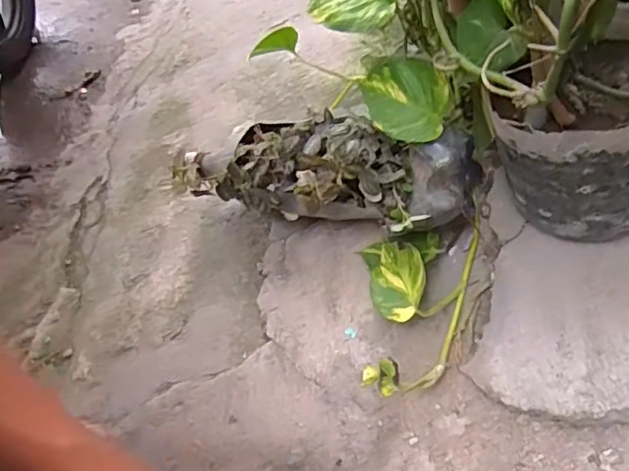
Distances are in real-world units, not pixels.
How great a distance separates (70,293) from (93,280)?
0.101ft

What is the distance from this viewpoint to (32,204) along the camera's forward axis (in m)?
0.945

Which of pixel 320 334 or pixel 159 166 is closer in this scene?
pixel 320 334

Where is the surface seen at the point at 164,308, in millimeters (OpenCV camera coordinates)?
(-167, 81, 635)

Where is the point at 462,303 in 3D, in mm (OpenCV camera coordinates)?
(138, 63, 522)

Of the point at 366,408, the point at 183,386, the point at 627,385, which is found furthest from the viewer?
the point at 183,386

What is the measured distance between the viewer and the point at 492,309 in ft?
1.686

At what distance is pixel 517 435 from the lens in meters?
0.471

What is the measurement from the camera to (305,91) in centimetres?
81.1

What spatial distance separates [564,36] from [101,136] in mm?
884

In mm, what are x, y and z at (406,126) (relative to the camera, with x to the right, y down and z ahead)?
(83, -99, 507)

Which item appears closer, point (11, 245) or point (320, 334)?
point (320, 334)

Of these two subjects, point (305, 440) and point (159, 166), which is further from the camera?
point (159, 166)

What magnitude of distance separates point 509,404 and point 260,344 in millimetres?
236

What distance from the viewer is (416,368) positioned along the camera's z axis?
50.2 centimetres

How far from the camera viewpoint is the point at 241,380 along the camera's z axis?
540 millimetres

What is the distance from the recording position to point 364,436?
497 millimetres

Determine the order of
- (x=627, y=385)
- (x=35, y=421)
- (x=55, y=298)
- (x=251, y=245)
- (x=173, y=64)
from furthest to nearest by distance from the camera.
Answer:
(x=173, y=64)
(x=55, y=298)
(x=251, y=245)
(x=627, y=385)
(x=35, y=421)

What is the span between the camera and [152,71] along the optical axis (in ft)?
3.668

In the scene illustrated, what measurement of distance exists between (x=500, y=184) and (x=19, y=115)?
1.033 m

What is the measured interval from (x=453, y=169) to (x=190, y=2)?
1017 mm

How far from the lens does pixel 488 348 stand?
0.494 metres

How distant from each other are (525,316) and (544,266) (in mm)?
53
